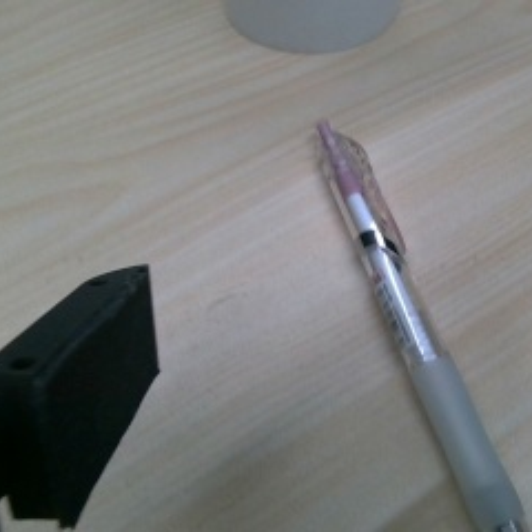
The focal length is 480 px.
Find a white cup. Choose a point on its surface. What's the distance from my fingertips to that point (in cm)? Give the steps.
Where the fingertips would meet: pixel (358, 293), depth ≈ 11.2 cm
White cup: pixel (302, 27), depth ≈ 19.9 cm
Forward = object depth − fingertip depth = 19.9 − 11.2 = 8.7 cm
Right of the fingertips ≈ -1.5 cm
Down from the fingertips ≈ -10.5 cm
Straight-line distance = √(forward² + right² + down²) = √(8.7² + (-1.5)² + (-10.5)²) = 13.7 cm
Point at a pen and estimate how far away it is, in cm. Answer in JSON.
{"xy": [493, 502], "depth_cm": 10.7}
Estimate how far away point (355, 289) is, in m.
0.14
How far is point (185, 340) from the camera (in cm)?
13.5
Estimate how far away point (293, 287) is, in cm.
14.5
